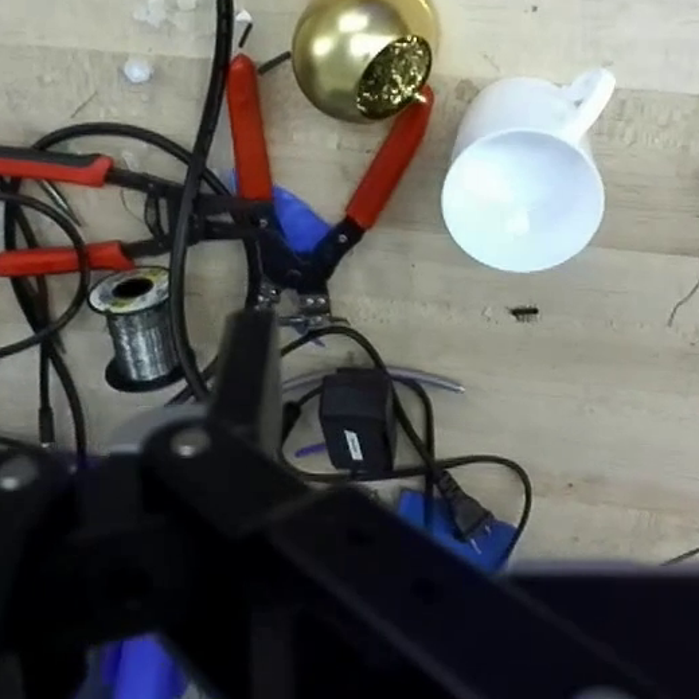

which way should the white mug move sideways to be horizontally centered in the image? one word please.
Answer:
Left.
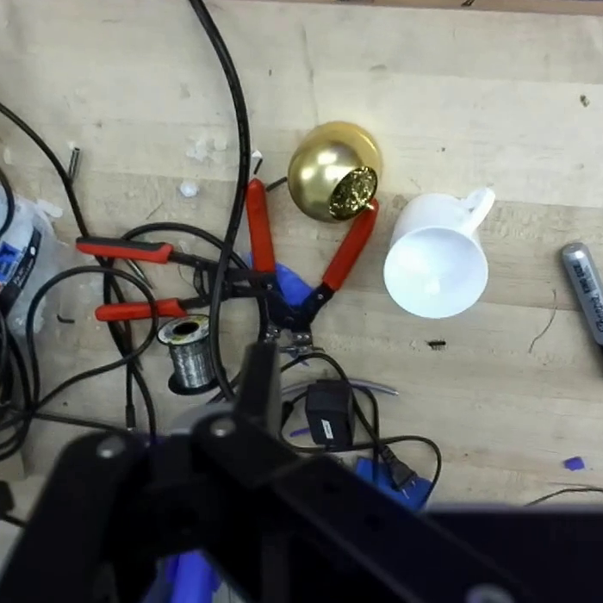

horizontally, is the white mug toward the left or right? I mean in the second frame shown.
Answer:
Right.
